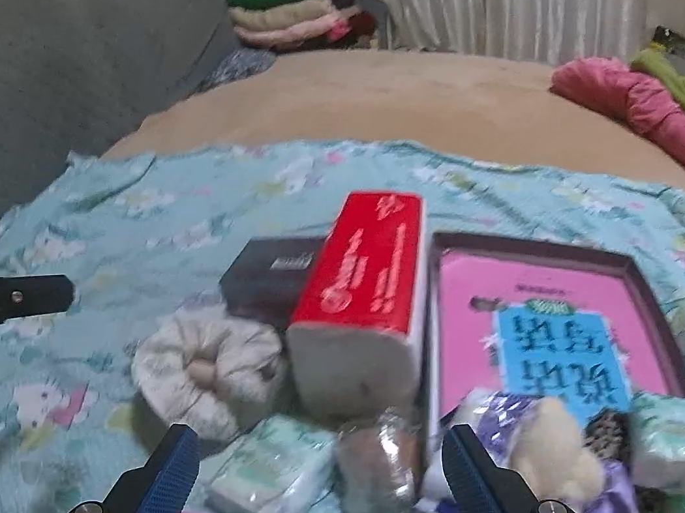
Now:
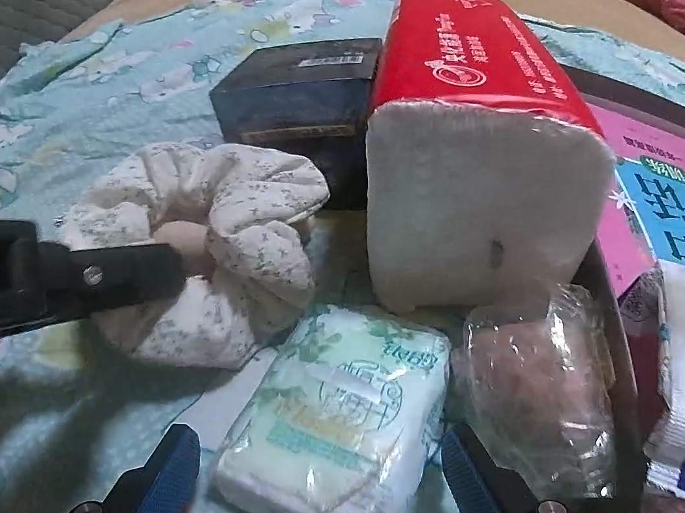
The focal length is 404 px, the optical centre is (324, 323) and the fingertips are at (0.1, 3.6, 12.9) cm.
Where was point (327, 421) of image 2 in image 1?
[264, 468]
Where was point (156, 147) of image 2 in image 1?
[186, 319]
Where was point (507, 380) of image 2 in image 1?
[354, 455]
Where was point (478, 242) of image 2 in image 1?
[351, 385]
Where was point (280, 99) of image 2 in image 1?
[259, 289]
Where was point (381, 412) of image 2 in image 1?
[290, 466]
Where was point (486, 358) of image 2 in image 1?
[347, 445]
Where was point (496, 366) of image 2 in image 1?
[350, 449]
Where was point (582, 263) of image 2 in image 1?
[420, 394]
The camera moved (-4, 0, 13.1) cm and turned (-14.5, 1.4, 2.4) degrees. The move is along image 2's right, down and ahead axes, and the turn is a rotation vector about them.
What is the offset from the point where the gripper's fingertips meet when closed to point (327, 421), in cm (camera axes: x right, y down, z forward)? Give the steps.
Same point in image 1: (264, 468)
Lens distortion: too large to triangulate
Depth by eye ≈ 11.3 cm
Right of the camera = (x - centre x) × depth / focal length = (327 - 324) × 11.3 / 404 = 0.1 cm
Down from the camera = (y - centre y) × depth / focal length = (421 - 323) × 11.3 / 404 = 2.7 cm
Offset = (right, down, depth) - fingertips = (0.1, 2.7, 11.3) - (0.1, 3.6, 12.9) = (0.0, -0.9, -1.6) cm
Between the fingers? maybe
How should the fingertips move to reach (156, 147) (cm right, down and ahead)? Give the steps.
Same point in image 1: (186, 319)
Lens distortion: too large to triangulate
Depth by eye ≈ 14.1 cm
Right of the camera ≈ -6.7 cm
Down from the camera ≈ -7.1 cm
Offset = (right, down, depth) - fingertips = (-6.7, -7.1, 14.1) - (0.1, 3.6, 12.9) = (-6.8, -10.7, 1.2) cm
Between the fingers? no
